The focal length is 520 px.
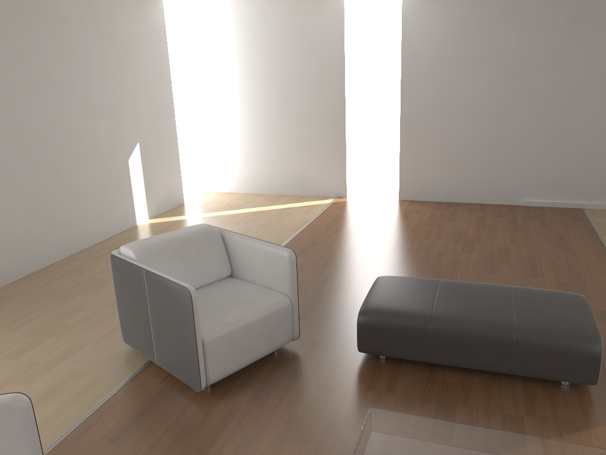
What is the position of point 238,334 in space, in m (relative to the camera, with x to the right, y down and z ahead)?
(-0.36, 0.59, 2.91)

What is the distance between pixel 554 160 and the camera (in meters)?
6.13

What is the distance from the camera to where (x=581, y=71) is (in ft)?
19.0

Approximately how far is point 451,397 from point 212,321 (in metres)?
1.35

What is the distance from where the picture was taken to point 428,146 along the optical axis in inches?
258

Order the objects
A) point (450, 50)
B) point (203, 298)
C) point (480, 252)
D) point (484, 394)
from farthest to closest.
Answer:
point (450, 50) > point (480, 252) > point (203, 298) > point (484, 394)

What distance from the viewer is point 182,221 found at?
6.28m

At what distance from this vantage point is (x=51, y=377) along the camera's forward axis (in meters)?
3.11

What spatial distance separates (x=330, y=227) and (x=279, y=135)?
1949 millimetres

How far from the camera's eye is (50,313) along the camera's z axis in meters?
3.96

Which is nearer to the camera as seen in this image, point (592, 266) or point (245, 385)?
point (245, 385)

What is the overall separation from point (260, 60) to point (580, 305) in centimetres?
524

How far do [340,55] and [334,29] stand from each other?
32 centimetres

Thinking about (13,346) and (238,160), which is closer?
(13,346)

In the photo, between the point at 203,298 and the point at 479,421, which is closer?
the point at 479,421

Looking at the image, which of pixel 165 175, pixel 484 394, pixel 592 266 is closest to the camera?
pixel 484 394

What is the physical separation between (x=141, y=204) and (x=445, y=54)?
13.2ft

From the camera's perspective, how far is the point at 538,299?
307 cm

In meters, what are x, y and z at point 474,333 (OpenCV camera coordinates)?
(0.93, 0.57, 2.84)

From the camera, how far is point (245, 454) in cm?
242

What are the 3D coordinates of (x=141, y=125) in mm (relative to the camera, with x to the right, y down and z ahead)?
(-1902, -1192, 6166)

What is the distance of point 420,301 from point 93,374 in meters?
1.99

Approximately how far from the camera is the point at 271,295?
10.4 ft
